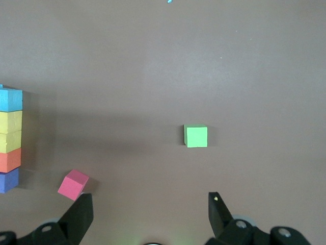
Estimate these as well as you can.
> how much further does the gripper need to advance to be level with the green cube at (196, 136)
16.1 inches
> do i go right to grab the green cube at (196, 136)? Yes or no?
yes
